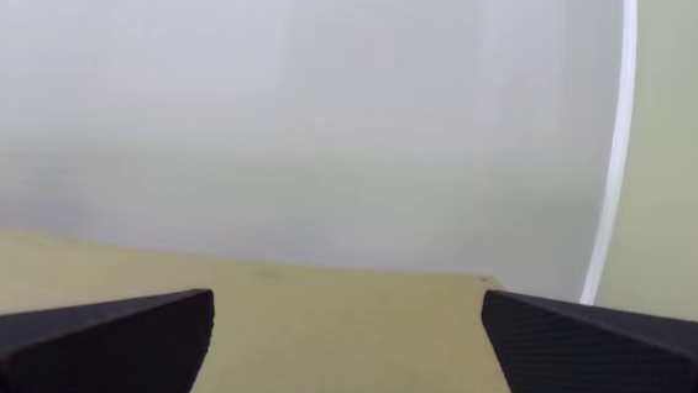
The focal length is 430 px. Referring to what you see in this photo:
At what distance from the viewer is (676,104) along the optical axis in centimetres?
54.6

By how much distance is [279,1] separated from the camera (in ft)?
1.857

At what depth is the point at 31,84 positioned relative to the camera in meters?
0.559

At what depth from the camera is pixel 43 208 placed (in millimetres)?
603

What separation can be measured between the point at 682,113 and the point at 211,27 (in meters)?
0.767

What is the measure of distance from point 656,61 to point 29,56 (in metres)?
1.085

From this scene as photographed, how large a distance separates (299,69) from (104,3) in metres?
0.345

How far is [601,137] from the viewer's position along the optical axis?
0.648 meters

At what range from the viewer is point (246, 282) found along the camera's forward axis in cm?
48.5

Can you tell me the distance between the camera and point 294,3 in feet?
1.864

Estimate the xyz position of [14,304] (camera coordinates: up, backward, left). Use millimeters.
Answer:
(-112, -326, 345)

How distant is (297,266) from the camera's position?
0.553m

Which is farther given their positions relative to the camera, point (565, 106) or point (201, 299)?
point (565, 106)

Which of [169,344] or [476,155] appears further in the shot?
[476,155]

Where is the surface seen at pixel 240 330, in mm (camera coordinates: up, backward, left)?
(-127, -379, 103)

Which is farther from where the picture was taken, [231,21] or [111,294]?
[231,21]

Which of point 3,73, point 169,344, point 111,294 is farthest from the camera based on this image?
point 3,73

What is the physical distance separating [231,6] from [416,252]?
1.549ft

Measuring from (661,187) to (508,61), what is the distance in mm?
350

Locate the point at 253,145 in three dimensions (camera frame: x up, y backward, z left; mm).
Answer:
(75, -608, 139)

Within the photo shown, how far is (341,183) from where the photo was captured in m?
0.630

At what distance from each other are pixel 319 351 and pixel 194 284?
0.185 meters

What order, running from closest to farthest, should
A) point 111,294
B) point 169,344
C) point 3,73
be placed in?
1. point 169,344
2. point 111,294
3. point 3,73
